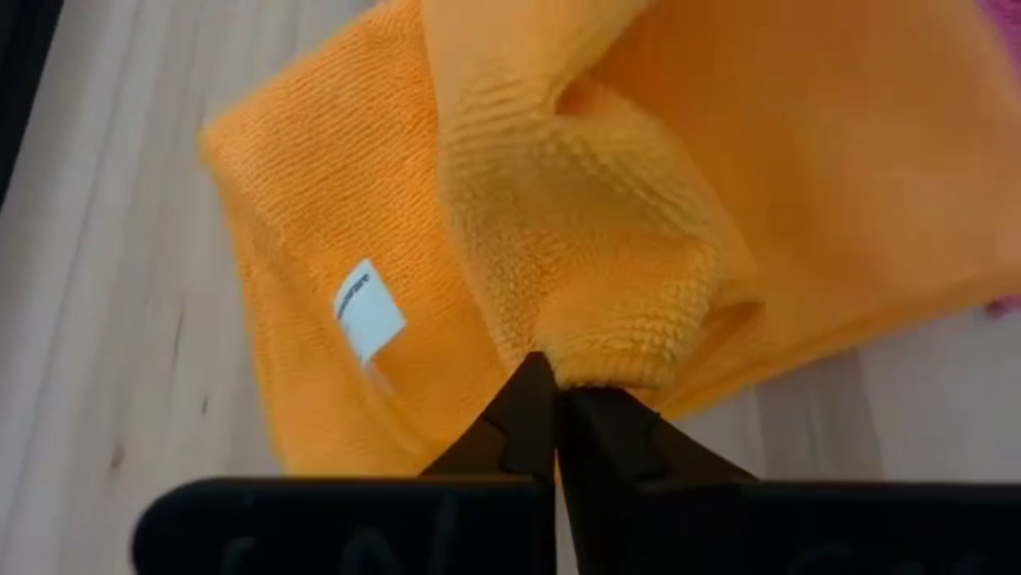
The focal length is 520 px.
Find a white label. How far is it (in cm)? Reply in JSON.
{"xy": [367, 312], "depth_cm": 13.4}
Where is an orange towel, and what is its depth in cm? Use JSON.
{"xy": [614, 360], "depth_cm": 8.7}
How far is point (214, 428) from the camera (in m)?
0.149
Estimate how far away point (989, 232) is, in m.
0.123
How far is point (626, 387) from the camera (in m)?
0.087
